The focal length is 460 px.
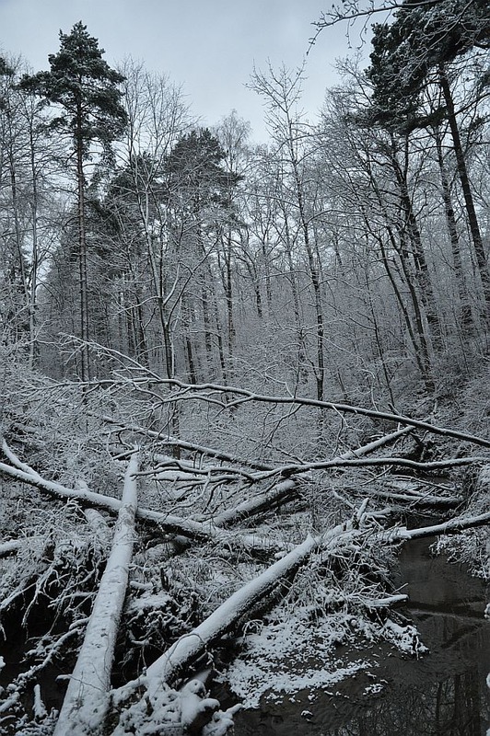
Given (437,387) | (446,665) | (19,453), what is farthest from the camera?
(437,387)

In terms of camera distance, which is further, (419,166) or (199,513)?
(419,166)

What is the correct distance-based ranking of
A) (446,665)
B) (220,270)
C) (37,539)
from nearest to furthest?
1. (446,665)
2. (37,539)
3. (220,270)

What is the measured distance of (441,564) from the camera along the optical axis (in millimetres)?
6465

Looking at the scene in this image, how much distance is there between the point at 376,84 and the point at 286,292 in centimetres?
872

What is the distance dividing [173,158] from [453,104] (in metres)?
9.08

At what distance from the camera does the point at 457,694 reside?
3945mm

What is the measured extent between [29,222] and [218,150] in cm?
907

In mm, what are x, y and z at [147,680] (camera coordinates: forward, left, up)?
(3744, 787, -2532)

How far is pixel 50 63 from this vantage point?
50.3 ft

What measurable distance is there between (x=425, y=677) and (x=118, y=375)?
4488mm

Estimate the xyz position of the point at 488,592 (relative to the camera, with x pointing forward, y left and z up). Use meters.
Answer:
(5.54, -2.92, -2.70)

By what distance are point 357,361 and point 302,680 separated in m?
11.4

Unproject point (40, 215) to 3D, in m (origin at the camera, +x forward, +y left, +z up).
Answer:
(20.36, 8.98, 6.71)

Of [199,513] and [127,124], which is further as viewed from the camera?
[127,124]

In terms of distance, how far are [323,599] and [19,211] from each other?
1902cm

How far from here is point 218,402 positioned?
5484 mm

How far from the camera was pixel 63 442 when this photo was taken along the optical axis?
268 inches

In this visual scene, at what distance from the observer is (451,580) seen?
596cm

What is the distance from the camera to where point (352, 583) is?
536 cm

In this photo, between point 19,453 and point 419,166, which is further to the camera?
point 419,166

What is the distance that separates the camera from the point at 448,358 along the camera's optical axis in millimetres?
14945

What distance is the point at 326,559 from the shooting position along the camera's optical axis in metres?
5.20
